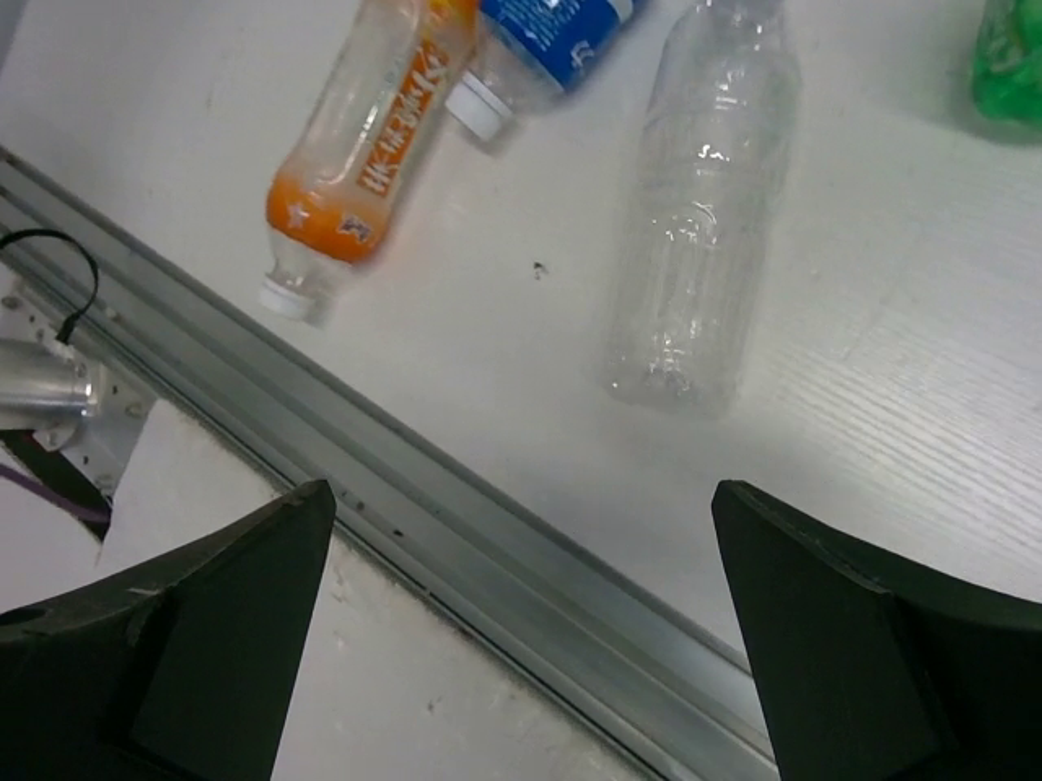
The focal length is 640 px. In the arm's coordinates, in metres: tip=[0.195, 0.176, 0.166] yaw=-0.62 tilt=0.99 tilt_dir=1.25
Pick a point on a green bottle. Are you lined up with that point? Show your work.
Green bottle: at (1006, 61)
Spot straight below the gripper: (674, 470)
Error right in the picture ≈ 0.134 m
Error up in the picture ≈ 0.150 m
Picture right, in the arm's axes = (cos(yaw), sin(yaw)) = (cos(-0.62), sin(-0.62)) = (0.814, -0.581)
Picture up, in the arm's axes = (-sin(yaw), cos(yaw)) = (0.581, 0.814)
Move = error right · picture right + error up · picture up = 0.134 · (0.814, -0.581) + 0.150 · (0.581, 0.814) = (0.196, 0.044) m
Target = tip + move = (0.195, 0.176) + (0.196, 0.044) = (0.391, 0.220) m
Length of the move = √(0.196² + 0.044²) = 0.201 m
Lined up (within 0.02 m)? 0.201 ≥ 0.02, so no
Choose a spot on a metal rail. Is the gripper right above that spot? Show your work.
Metal rail: at (668, 692)
Spot straight below the gripper: (674, 470)
Error right in the picture ≈ -0.006 m
Error up in the picture ≈ -0.107 m
Picture right, in the arm's axes = (cos(yaw), sin(yaw)) = (cos(-0.62), sin(-0.62)) = (0.814, -0.581)
Picture up, in the arm's axes = (-sin(yaw), cos(yaw)) = (0.581, 0.814)
Move = error right · picture right + error up · picture up = -0.006 · (0.814, -0.581) + (-0.107) · (0.581, 0.814) = (-0.067, -0.084) m
Target = tip + move = (0.195, 0.176) + (-0.067, -0.084) = (0.128, 0.092) m
Length of the move = √((-0.067)² + (-0.084)²) = 0.107 m
Lined up (within 0.02 m)? 0.107 ≥ 0.02, so no
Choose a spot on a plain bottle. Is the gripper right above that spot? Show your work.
Plain bottle: at (725, 98)
Spot straight below the gripper: (674, 470)
Error right in the picture ≈ 0.031 m
Error up in the picture ≈ 0.183 m
Picture right, in the arm's axes = (cos(yaw), sin(yaw)) = (cos(-0.62), sin(-0.62)) = (0.814, -0.581)
Picture up, in the arm's axes = (-sin(yaw), cos(yaw)) = (0.581, 0.814)
Move = error right · picture right + error up · picture up = 0.031 · (0.814, -0.581) + 0.183 · (0.581, 0.814) = (0.132, 0.131) m
Target = tip + move = (0.195, 0.176) + (0.132, 0.131) = (0.327, 0.307) m
Length of the move = √(0.132² + 0.131²) = 0.186 m
Lined up (within 0.02 m)? 0.186 ≥ 0.02, so no
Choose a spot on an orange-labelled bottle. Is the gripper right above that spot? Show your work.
Orange-labelled bottle: at (407, 49)
Spot straight below the gripper: (674, 470)
Error right in the picture ≈ -0.119 m
Error up in the picture ≈ 0.217 m
Picture right, in the arm's axes = (cos(yaw), sin(yaw)) = (cos(-0.62), sin(-0.62)) = (0.814, -0.581)
Picture up, in the arm's axes = (-sin(yaw), cos(yaw)) = (0.581, 0.814)
Move = error right · picture right + error up · picture up = -0.119 · (0.814, -0.581) + 0.217 · (0.581, 0.814) = (0.029, 0.246) m
Target = tip + move = (0.195, 0.176) + (0.029, 0.246) = (0.224, 0.422) m
Length of the move = √(0.029² + 0.246²) = 0.248 m
Lined up (within 0.02 m)? 0.248 ≥ 0.02, so no
